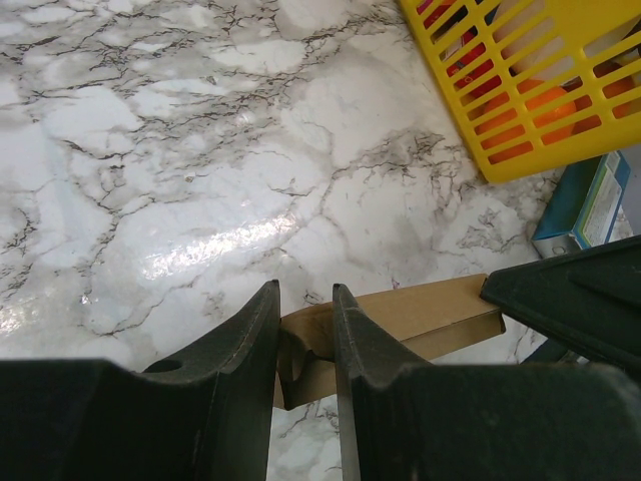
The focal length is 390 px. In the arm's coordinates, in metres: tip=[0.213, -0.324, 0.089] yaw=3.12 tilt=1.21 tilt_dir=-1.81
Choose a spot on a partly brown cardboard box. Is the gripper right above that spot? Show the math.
Partly brown cardboard box: pixel (437, 318)
Where the gripper would land: (237, 315)
Offset right in the image: about 0.060 m
Offset up in the image: about -0.007 m
Image right, in the arm's axes = (cos(yaw), sin(yaw)) = (cos(3.12), sin(3.12)) = (-1.000, 0.022)
Image up, in the arm's axes = (-sin(yaw), cos(yaw)) = (-0.022, -1.000)
Move = offset right * image right + offset up * image up = 0.060 * (-1.000, 0.022) + (-0.007) * (-0.022, -1.000) = (-0.060, 0.008) m
New position = tip + move = (0.213, -0.324) + (-0.060, 0.008) = (0.153, -0.316) m
Length of the move = sqrt((-0.060)^2 + 0.008^2) = 0.061 m
Lined up (within 0.02 m)? 0.061 >= 0.02, so no
